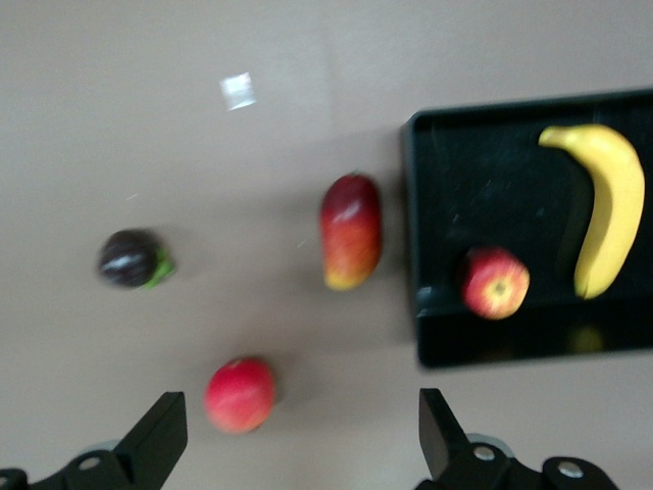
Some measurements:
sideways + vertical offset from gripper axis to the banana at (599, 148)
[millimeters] right by 274, up by 141
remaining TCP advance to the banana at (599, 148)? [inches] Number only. 9.2
